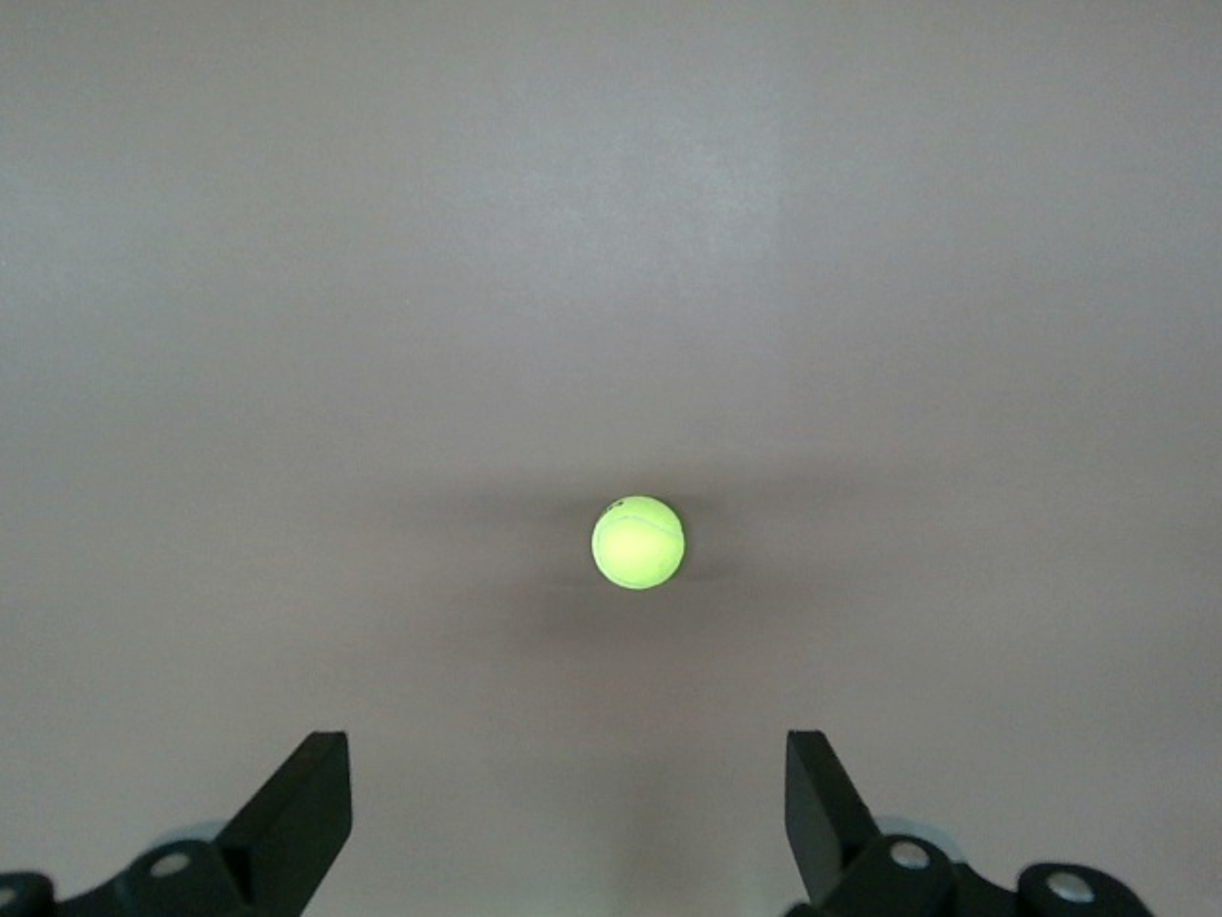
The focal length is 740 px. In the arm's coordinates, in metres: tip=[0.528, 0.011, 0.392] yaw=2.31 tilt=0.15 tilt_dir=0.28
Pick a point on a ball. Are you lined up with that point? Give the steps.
Ball: at (638, 530)
Going straight down, the gripper lands at: (637, 434)
Offset right in the image ≈ 0.001 m
Offset up in the image ≈ -0.057 m
Image right, in the arm's axes = (cos(yaw), sin(yaw)) = (cos(2.31), sin(2.31)) = (-0.674, 0.739)
Image up, in the arm's axes = (-sin(yaw), cos(yaw)) = (-0.739, -0.674)
Move = offset right × image right + offset up × image up = 0.001 × (-0.674, 0.739) + (-0.057) × (-0.739, -0.674) = (0.041, 0.039) m
New position = tip + move = (0.528, 0.011) + (0.041, 0.039) = (0.569, 0.050) m
Length of the move = √(0.041² + 0.039²) = 0.057 m
Lined up (within 0.02 m)? 0.057 ≥ 0.02, so no
